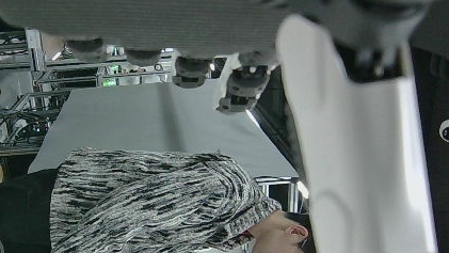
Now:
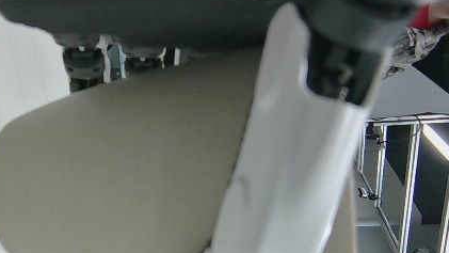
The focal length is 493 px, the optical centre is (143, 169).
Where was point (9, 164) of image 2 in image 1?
out of view
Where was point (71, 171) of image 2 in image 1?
out of view
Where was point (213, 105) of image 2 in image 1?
out of view
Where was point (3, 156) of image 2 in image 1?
out of view
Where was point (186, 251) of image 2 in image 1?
out of view
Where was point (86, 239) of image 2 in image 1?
out of view
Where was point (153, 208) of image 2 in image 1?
out of view
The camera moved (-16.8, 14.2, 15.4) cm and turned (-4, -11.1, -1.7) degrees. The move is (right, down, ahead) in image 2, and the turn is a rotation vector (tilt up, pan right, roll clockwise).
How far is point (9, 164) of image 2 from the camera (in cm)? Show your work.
In image 1: out of view, so can't triangulate
Depth ≈ 14.5 cm
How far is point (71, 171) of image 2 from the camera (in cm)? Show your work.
In image 1: out of view, so can't triangulate
Depth ≈ 13.3 cm
